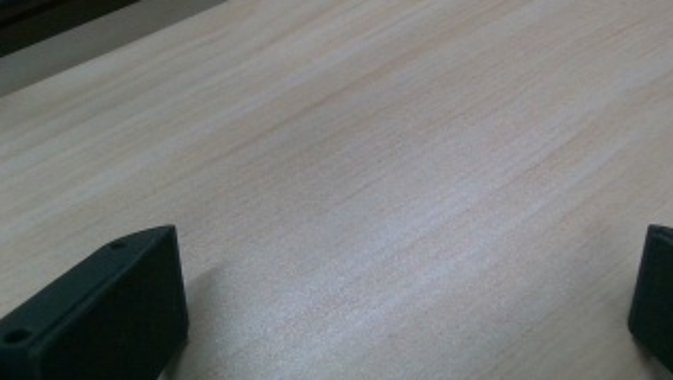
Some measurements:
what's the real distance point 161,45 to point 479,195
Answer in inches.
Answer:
4.6 inches
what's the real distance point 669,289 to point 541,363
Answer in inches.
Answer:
1.5 inches
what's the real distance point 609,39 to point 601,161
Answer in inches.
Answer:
2.0 inches
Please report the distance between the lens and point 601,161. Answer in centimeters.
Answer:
12.9 centimeters
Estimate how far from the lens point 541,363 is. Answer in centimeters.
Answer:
10.3 centimeters
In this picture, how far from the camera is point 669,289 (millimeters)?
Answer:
76 millimeters
